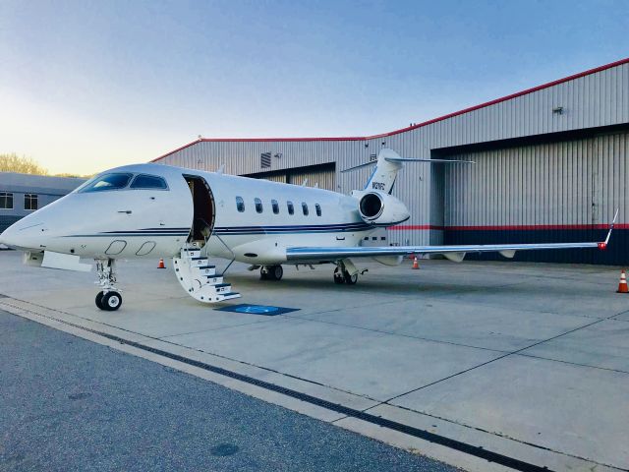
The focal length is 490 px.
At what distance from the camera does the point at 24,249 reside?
823 centimetres

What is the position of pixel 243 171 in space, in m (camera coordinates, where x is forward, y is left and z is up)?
(33.69, 4.90, 4.42)

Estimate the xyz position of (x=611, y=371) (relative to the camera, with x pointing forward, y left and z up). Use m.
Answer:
(5.11, -3.10, -1.41)

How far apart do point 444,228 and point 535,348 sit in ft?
71.5

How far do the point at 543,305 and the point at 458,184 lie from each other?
1775 cm

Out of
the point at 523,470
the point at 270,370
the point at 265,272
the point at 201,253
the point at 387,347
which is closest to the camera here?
the point at 523,470

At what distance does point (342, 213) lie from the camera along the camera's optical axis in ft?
51.6

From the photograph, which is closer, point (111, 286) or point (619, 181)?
point (111, 286)

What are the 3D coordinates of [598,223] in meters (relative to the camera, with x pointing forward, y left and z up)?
(21.94, -12.69, 0.55)

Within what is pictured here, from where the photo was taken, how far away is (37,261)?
8.63 meters

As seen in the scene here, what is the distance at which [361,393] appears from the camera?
175 inches

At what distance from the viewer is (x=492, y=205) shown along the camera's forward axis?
25.5 meters

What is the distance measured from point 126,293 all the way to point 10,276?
670 centimetres

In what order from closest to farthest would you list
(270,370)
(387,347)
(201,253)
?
1. (270,370)
2. (387,347)
3. (201,253)

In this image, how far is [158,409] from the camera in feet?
13.2

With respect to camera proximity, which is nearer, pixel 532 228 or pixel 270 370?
pixel 270 370

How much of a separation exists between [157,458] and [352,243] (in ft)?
43.4

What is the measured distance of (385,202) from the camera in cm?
1608

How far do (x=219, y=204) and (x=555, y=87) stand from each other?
16710 mm

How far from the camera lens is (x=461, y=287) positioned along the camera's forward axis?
13203 millimetres

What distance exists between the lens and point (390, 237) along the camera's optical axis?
27656 millimetres

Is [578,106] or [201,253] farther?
[578,106]

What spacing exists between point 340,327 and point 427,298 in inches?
159
